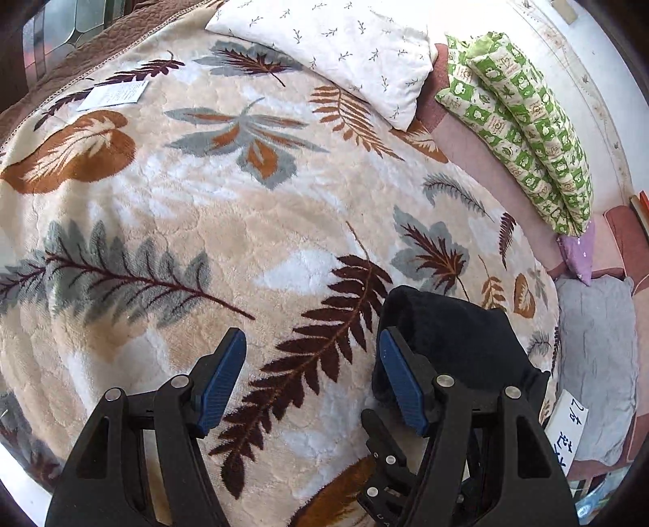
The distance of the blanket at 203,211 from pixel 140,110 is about 157 millimetres.
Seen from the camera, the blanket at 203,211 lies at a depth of 165 millimetres.
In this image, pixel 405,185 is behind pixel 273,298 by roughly 138 millimetres.
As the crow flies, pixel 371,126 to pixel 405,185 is 116 millimetres.
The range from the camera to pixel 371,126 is 335 millimetres.
